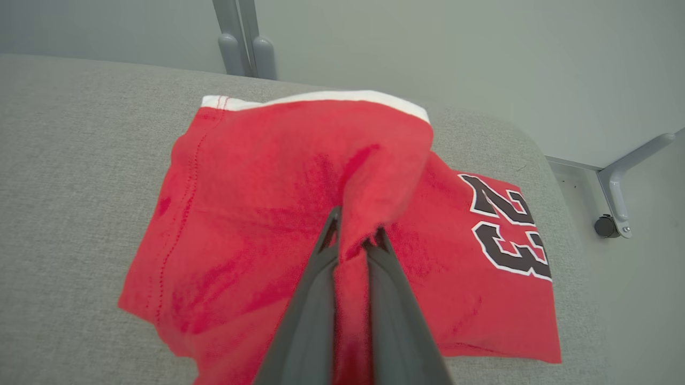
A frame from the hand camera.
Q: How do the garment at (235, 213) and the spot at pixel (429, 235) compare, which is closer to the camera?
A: garment at (235, 213)
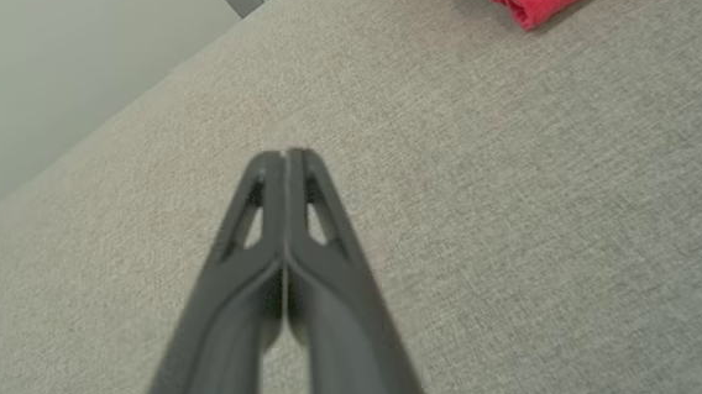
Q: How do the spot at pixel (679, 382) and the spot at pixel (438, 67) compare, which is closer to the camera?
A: spot at pixel (679, 382)
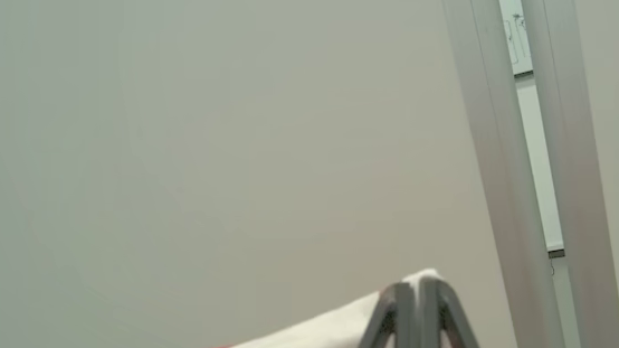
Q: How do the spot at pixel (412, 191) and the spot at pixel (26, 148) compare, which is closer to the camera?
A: spot at pixel (412, 191)
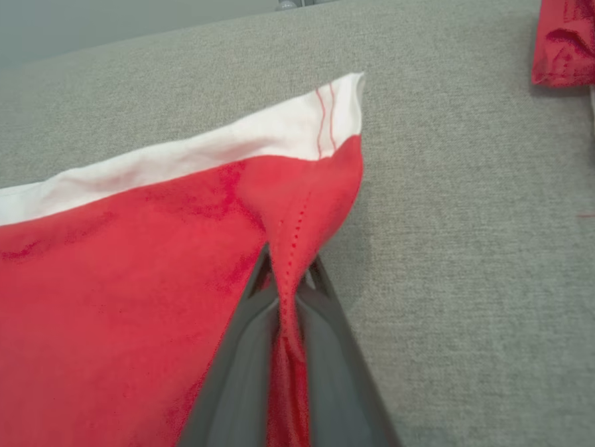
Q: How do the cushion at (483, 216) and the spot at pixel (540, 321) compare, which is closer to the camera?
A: spot at pixel (540, 321)
